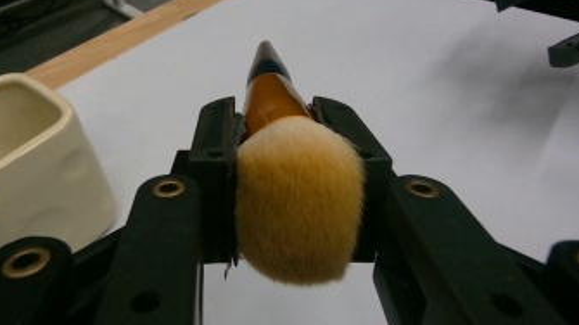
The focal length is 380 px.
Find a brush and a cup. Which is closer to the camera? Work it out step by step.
Brush: at (294, 191), depth ~ 7.1 cm
Cup: at (2, 161), depth ~ 18.8 cm
Compare the depths: 7.1 < 18.8
Closer to the camera: brush
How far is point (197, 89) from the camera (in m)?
0.395
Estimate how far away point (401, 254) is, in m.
0.069
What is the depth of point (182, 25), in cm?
49.6
